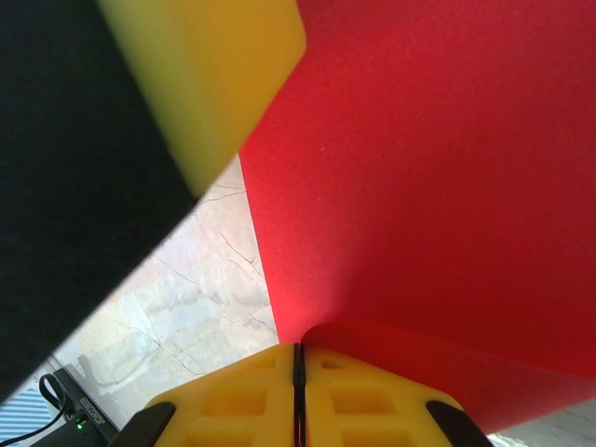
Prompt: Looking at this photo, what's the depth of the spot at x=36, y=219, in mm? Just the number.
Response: 31

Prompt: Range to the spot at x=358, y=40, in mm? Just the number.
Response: 73

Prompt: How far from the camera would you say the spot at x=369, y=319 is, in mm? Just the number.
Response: 93

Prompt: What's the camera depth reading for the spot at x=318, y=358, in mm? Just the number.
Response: 80

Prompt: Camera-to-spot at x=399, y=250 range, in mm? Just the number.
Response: 82

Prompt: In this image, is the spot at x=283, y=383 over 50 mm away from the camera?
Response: yes

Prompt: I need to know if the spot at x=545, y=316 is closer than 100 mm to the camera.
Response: yes

